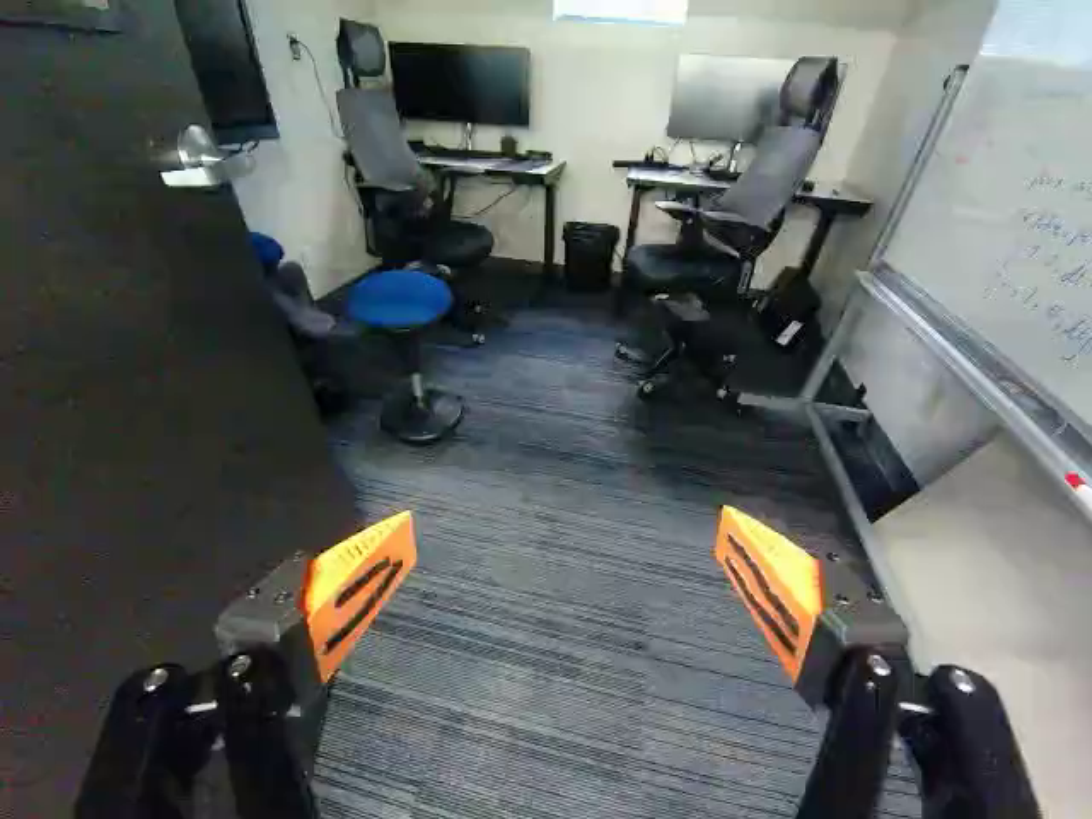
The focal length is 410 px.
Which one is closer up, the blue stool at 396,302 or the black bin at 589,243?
The blue stool.
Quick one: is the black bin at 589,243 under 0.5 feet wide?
No.
